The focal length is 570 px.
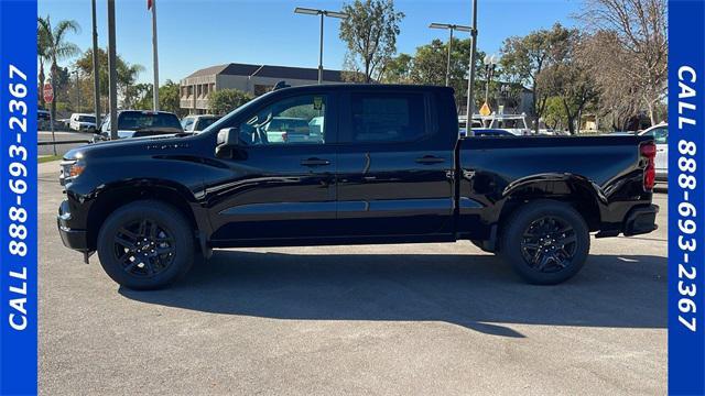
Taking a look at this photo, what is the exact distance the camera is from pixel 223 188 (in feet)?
17.5

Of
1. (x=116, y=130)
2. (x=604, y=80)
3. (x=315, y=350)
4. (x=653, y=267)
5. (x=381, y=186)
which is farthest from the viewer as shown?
(x=604, y=80)

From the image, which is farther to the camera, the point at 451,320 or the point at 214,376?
the point at 451,320

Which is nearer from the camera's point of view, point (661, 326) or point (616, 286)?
point (661, 326)

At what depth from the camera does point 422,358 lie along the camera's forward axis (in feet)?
13.1

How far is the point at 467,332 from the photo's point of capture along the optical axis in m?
4.46

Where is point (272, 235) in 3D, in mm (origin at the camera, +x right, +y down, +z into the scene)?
(-766, 365, 5461)

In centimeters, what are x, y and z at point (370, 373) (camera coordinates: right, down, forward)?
(12, 116, 375)

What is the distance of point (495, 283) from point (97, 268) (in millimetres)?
4284

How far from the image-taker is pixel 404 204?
5.51 metres

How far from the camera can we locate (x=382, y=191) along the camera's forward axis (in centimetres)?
546

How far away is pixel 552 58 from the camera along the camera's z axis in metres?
45.3

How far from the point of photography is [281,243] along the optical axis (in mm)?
5484

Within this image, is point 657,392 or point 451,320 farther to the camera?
point 451,320

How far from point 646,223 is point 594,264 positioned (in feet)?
3.56

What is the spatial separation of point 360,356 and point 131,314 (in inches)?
83.9

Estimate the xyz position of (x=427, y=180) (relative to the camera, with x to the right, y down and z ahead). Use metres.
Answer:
(0.73, -0.16, 5.50)

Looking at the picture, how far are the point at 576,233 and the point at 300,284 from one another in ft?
9.26

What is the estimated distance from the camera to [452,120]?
5637 mm

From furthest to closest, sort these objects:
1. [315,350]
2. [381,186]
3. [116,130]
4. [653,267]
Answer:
[116,130], [653,267], [381,186], [315,350]

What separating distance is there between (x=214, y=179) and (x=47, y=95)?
16824 millimetres

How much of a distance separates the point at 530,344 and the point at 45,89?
19.9 metres

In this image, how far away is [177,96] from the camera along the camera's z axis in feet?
254
